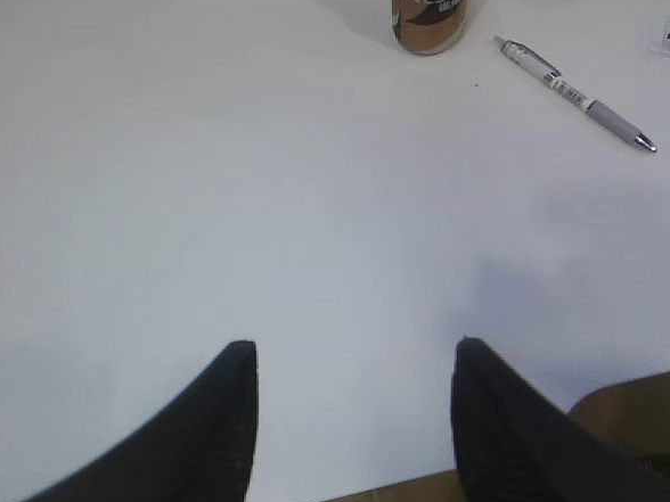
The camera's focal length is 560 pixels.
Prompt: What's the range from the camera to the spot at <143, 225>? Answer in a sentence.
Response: I'd say 420 mm.

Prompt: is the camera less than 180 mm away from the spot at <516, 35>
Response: No.

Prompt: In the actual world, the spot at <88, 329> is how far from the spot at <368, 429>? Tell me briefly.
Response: 205 mm

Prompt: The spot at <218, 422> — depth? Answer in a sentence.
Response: I'd estimate 90 mm.

